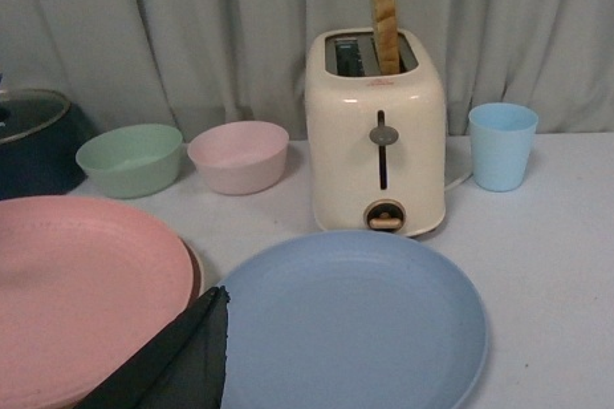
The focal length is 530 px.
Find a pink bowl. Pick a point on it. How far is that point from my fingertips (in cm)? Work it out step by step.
Where the fingertips would meet: at (421, 290), depth ≈ 10.0 cm
Pink bowl: at (227, 154), depth ≈ 67.3 cm
Ahead = object depth - fingertip depth = 67.3 - 10.0 = 57.3 cm
Right of the fingertips ≈ -20.2 cm
Down from the fingertips ≈ -4.4 cm
Distance = sqrt(ahead^2 + right^2 + down^2) = sqrt(57.3^2 + (-20.2)^2 + (-4.4)^2) = 60.9 cm
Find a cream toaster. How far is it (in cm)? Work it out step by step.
Position in the image: (377, 125)
Opposite edges: (308, 132), (444, 132)
Span in pixels = 444 - 308 = 136 px
Real span ≈ 12.5 cm
Depth = focal length * real span / span in pixels = 530 * 12.5 / 136 = 48.7 cm
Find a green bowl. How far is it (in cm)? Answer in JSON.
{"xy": [138, 150], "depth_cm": 67.0}
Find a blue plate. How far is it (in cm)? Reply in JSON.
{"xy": [357, 344], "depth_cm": 41.8}
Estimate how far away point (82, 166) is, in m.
0.582
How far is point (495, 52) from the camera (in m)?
0.649
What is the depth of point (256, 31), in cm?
61.6
